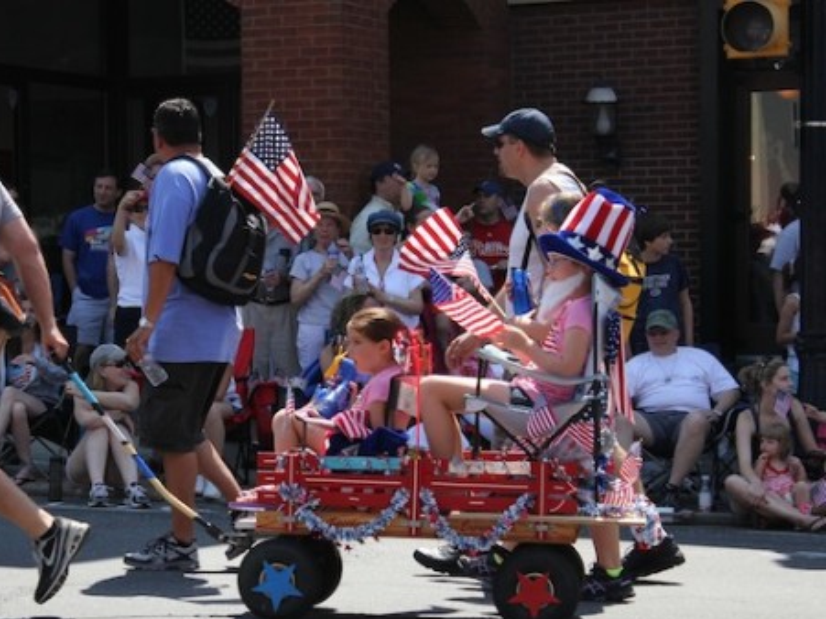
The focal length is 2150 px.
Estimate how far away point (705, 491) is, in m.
12.773
